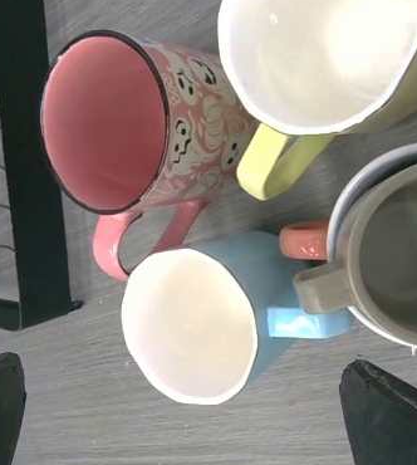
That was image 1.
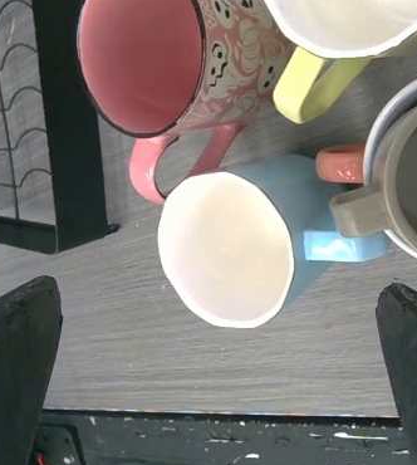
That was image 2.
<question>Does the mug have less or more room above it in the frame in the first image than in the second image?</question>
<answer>more</answer>
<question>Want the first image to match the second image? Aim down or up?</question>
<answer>down</answer>
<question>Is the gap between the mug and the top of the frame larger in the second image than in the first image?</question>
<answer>no</answer>
